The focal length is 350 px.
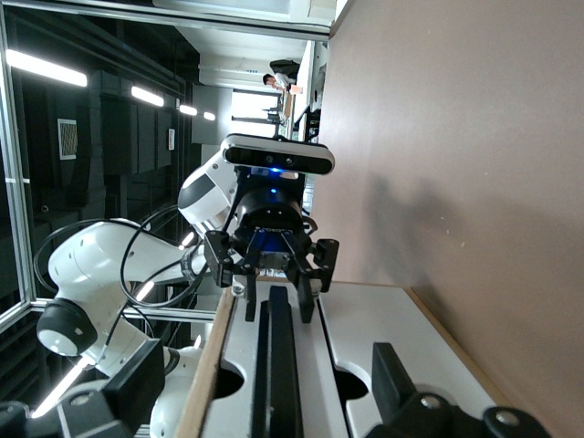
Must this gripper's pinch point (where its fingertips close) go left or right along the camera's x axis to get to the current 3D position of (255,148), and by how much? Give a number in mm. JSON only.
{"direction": "left", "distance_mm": 28}

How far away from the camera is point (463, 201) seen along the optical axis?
311mm

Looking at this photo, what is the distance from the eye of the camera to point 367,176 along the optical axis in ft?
2.088

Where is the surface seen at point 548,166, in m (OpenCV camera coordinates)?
(0.156, -0.033, 0.215)

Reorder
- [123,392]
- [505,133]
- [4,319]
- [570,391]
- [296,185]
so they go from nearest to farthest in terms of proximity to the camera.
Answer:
[123,392], [570,391], [505,133], [296,185], [4,319]

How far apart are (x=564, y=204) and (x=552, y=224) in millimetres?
14

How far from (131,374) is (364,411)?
0.140m

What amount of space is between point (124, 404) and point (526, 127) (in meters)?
0.275

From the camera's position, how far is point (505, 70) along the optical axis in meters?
0.264

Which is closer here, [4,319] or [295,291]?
[295,291]

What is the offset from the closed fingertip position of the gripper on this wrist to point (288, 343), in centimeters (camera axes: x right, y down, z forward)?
(0.7, 1.5, 4.9)

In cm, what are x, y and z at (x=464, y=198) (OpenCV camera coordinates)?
(14.9, -1.9, 30.8)

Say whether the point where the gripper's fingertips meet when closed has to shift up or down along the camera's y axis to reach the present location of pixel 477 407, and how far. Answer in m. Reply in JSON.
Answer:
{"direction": "down", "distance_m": 0.056}

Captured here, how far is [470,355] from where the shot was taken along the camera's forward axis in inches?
11.09

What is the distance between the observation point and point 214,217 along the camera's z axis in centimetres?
49.2

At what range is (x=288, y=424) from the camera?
0.500 feet

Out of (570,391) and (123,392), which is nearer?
(123,392)

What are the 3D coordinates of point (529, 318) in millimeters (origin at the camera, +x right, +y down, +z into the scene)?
(149, 62, 221)

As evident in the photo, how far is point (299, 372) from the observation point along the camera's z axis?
235 millimetres

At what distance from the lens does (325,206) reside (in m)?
1.096

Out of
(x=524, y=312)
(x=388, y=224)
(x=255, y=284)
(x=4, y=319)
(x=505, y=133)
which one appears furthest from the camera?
(x=4, y=319)

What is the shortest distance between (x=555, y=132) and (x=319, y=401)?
8.49 inches

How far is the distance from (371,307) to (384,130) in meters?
0.316

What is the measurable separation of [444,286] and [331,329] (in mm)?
121

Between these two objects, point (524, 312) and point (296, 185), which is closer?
point (524, 312)

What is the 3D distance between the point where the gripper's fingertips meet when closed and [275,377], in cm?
2.6

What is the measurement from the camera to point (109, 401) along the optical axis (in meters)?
0.112
